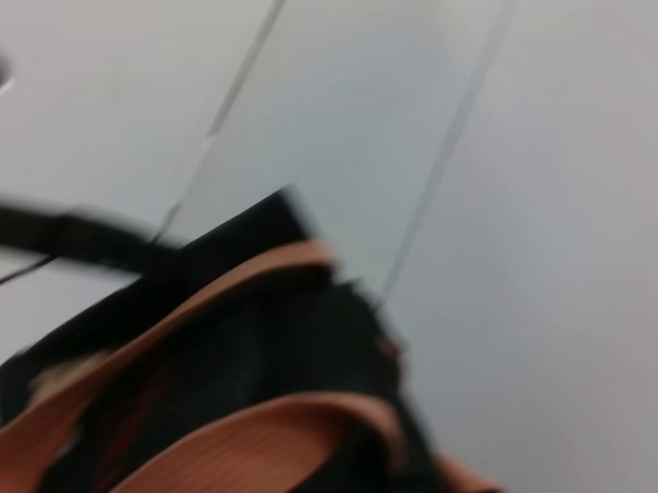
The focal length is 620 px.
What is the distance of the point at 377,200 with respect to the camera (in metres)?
0.694

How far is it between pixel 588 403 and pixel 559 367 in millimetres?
38

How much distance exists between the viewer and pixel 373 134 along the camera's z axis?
2.379 ft

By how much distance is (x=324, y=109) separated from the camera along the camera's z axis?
2.505 ft

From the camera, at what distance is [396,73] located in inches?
29.14

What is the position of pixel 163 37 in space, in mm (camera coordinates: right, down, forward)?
(-215, -264, 785)

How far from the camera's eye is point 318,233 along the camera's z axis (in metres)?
0.711

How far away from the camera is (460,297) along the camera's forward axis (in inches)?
24.57

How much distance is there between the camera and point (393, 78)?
0.739 m

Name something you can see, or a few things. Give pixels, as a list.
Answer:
- straps [236,279]

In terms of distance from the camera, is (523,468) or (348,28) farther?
(348,28)

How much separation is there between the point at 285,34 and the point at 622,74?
1.369ft

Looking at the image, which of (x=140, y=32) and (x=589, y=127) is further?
(x=140, y=32)

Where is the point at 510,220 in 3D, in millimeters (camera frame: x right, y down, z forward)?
(176, -28, 631)

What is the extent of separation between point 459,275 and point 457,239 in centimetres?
3.9

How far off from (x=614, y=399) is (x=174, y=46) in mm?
642

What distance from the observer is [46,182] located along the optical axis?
0.729 metres
